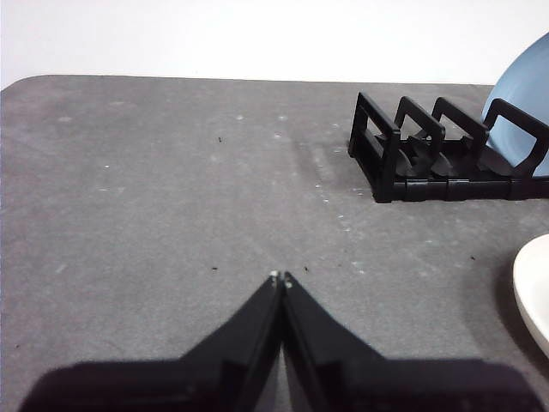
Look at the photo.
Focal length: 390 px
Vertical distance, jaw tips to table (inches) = 4.5
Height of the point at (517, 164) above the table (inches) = 1.1
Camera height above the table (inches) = 8.3
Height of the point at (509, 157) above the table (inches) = 1.1
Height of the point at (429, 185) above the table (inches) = 0.7
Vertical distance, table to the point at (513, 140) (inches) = 1.5
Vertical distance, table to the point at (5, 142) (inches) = 0.0
